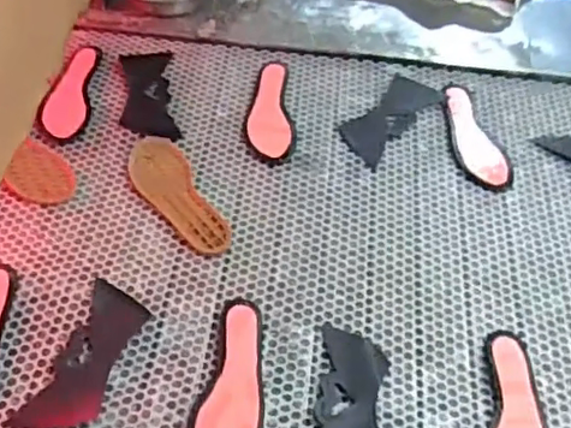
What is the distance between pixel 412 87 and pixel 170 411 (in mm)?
708

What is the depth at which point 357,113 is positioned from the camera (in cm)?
114.1

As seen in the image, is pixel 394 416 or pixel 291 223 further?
pixel 291 223

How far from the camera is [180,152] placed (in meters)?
1.052

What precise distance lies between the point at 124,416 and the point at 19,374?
0.141m

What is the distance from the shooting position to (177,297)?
877mm

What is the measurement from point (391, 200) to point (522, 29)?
49.7 centimetres

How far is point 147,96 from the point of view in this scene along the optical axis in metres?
1.123

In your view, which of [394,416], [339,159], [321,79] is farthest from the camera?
[321,79]

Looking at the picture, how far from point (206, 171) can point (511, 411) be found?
0.534 meters

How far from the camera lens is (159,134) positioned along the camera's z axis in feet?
3.519

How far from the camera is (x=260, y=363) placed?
0.819 m

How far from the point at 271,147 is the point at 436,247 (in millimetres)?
292

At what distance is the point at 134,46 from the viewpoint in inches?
47.24

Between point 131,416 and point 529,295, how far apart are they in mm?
547

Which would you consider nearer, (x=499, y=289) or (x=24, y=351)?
(x=24, y=351)

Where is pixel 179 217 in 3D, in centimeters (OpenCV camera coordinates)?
(-15.0, 0.4, 96.1)

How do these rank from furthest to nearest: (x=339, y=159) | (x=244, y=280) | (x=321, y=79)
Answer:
(x=321, y=79)
(x=339, y=159)
(x=244, y=280)

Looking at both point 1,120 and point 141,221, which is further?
point 141,221

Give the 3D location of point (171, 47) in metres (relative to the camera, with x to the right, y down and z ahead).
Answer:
(-0.200, -0.290, 1.200)

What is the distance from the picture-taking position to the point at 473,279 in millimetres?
944

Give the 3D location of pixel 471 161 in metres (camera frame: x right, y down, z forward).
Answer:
(0.290, -0.081, 1.095)

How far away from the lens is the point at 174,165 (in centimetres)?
102.6
